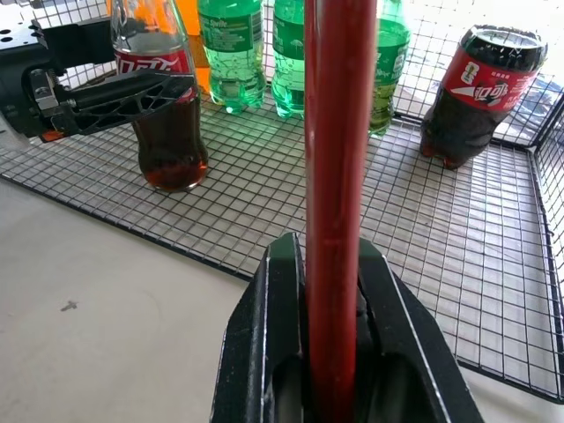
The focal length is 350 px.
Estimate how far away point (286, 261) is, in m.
0.075
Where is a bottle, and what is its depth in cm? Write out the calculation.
Location: (230, 22)
Endpoints: (207, 57), (262, 54)
Size in pixels = sqrt((262 - 207)**2 + (57 - 54)**2) = 55 px
True size ~ 5.2 cm
Depth = focal length * true size / size in pixels = 350 * 5.2 / 55 = 33.1 cm
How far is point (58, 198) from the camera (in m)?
0.273
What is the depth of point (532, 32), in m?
0.258
